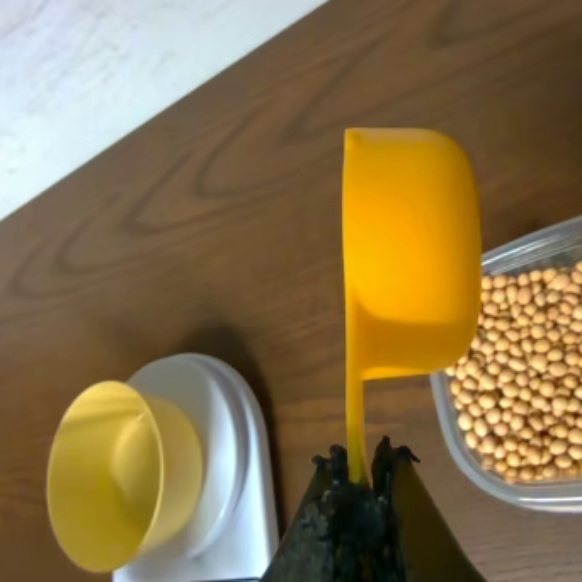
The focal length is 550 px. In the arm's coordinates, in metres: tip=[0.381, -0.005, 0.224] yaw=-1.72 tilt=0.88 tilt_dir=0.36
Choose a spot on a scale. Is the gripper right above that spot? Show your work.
Scale: at (196, 576)
Spot straight below the gripper: (545, 492)
Error right in the image ≈ -0.246 m
Error up in the image ≈ -0.059 m
Image right, in the arm's axes = (cos(yaw), sin(yaw)) = (cos(-1.72), sin(-1.72)) = (-0.149, -0.989)
Image up, in the arm's axes = (-sin(yaw), cos(yaw)) = (0.989, -0.149)
Move = error right × image right + error up × image up = -0.246 × (-0.149, -0.989) + (-0.059) × (0.989, -0.149) = (-0.022, 0.252) m
Goal = tip + move = (0.381, -0.005) + (-0.022, 0.252) = (0.359, 0.247) m
Distance to move = √((-0.022)² + 0.252²) = 0.253 m
Lined up (within 0.02 m)? 0.253 ≥ 0.02, so no
